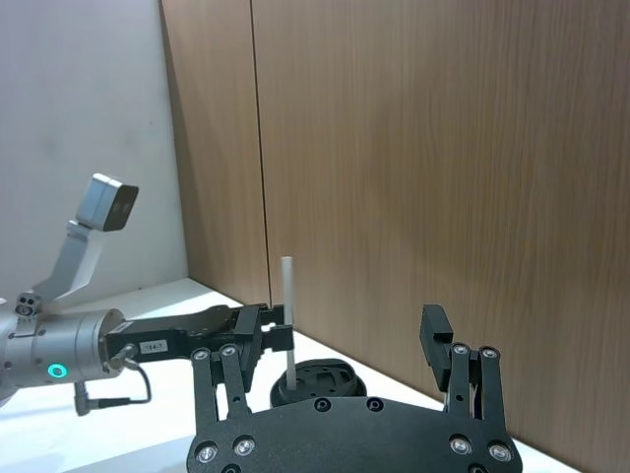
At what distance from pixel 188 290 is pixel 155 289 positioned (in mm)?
86

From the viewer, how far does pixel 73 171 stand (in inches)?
31.14

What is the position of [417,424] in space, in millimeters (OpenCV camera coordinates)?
(29, 54, 110)

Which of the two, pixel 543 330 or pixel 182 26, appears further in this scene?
pixel 182 26

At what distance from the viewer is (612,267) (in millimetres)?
321

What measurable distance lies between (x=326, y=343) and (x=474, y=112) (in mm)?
411

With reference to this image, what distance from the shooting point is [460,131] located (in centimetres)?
39.9

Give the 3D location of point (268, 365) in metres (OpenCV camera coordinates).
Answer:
(-0.073, 0.192, 0.578)

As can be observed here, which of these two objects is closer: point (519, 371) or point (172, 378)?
point (519, 371)

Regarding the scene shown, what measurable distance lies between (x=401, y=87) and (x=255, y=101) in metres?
0.297

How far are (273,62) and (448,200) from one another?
1.188 feet

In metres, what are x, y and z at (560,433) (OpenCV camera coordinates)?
(0.241, 0.194, 0.379)

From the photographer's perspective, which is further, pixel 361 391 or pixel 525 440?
pixel 525 440

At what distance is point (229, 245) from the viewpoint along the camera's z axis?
0.814 meters

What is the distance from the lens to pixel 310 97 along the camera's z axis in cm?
55.4

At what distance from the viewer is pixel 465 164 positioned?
40.1 cm

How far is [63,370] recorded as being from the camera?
300 mm

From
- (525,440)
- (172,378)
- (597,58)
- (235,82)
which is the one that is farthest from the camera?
(235,82)

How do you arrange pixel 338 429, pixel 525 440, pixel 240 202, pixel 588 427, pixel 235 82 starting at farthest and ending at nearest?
pixel 240 202
pixel 235 82
pixel 525 440
pixel 588 427
pixel 338 429

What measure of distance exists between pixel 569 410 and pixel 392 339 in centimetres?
21.0

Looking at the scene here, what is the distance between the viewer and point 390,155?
469 millimetres

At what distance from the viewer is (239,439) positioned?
0.109 meters

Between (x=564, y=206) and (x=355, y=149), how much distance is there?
0.253m
